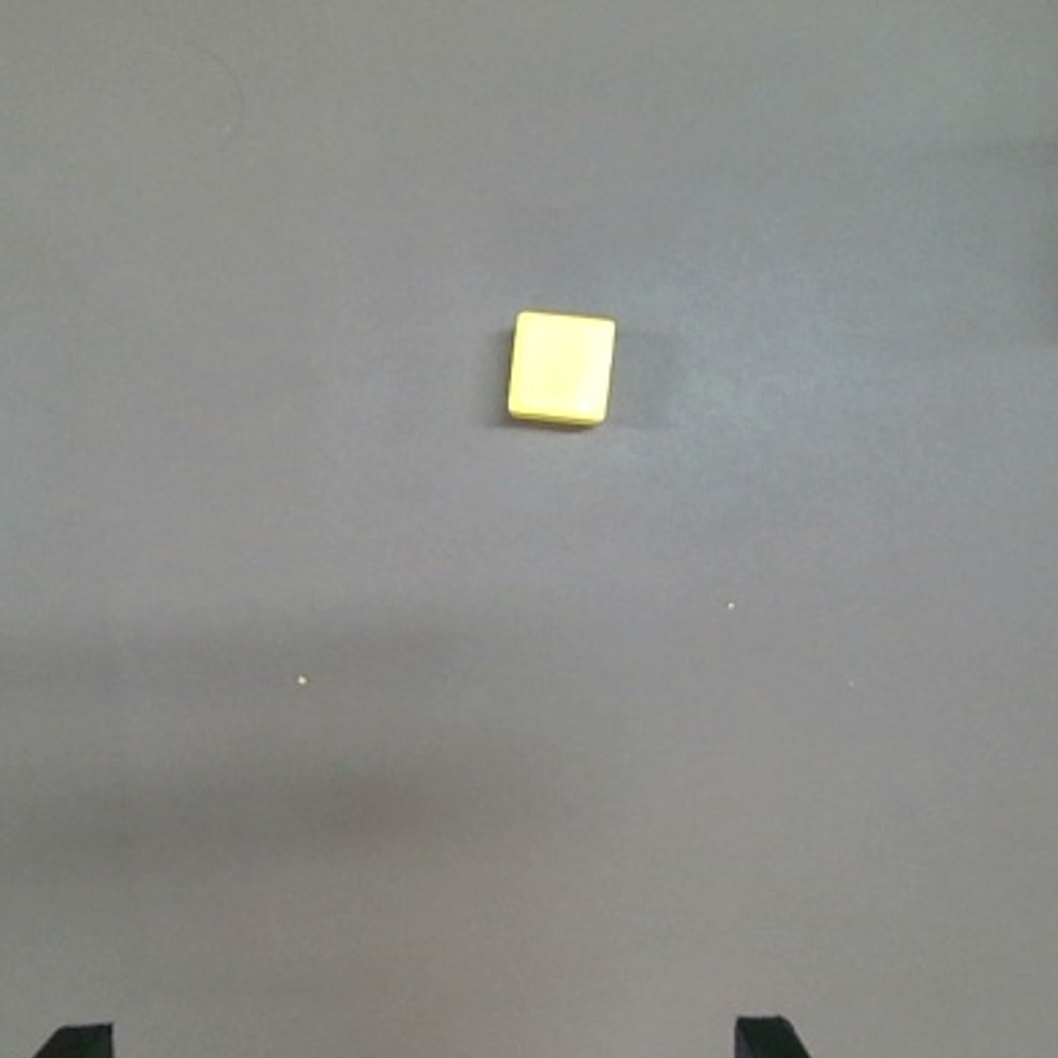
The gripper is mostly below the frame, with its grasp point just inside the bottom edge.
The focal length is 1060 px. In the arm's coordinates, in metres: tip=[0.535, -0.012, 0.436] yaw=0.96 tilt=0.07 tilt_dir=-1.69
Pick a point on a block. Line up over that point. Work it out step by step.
Block: at (564, 371)
Where the gripper would land: (514, 649)
Error right in the image ≈ 0.028 m
Error up in the image ≈ 0.147 m
Image right, in the arm's axes = (cos(yaw), sin(yaw)) = (cos(0.96), sin(0.96)) = (0.574, 0.819)
Image up, in the arm's axes = (-sin(yaw), cos(yaw)) = (-0.819, 0.574)
Move = error right * image right + error up * image up = 0.028 * (0.574, 0.819) + 0.147 * (-0.819, 0.574) = (-0.104, 0.107) m
New position = tip + move = (0.535, -0.012) + (-0.104, 0.107) = (0.431, 0.095) m
Length of the move = sqrt((-0.104)^2 + 0.107^2) = 0.149 m
Lined up to begin with (within 0.02 m)? 0.149 >= 0.02, so no
